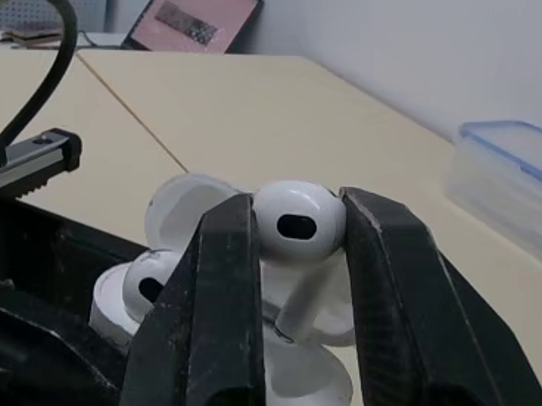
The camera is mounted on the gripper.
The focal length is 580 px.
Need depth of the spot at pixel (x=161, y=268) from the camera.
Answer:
10.9 centimeters
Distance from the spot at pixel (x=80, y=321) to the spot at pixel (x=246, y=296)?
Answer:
4.8 centimeters
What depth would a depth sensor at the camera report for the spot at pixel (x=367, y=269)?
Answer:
8.1 centimeters
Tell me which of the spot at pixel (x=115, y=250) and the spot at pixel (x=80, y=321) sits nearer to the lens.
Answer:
the spot at pixel (x=80, y=321)
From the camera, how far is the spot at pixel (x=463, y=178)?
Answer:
57.1 centimeters
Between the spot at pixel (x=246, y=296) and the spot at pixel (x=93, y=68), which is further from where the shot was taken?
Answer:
the spot at pixel (x=93, y=68)
